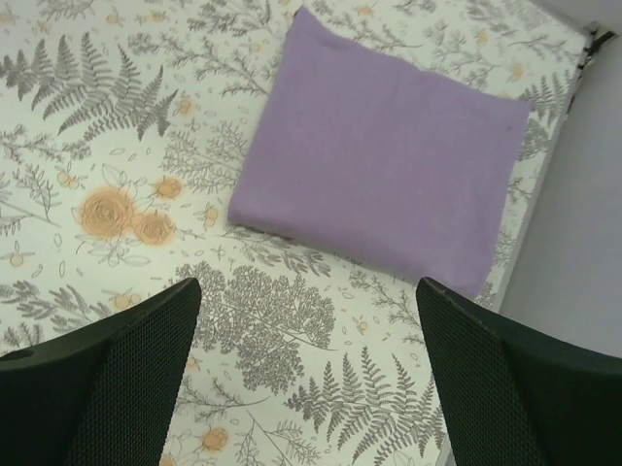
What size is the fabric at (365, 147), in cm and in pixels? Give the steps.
Real size: about 24.7 cm
Endpoints: (263, 113), (504, 195)
Size in pixels = sqrt((504 - 263)^2 + (195 - 113)^2) = 255 px
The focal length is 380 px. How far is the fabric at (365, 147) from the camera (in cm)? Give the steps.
Distance from the camera = focal length * real size / size in pixels = 380 * 24.7 / 255 = 36.8 cm
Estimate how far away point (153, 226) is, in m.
0.335
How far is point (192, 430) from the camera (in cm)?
31.5
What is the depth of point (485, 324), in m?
0.095
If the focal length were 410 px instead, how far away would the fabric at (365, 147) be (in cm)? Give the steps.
Distance from the camera = focal length * real size / size in pixels = 410 * 24.7 / 255 = 39.7 cm
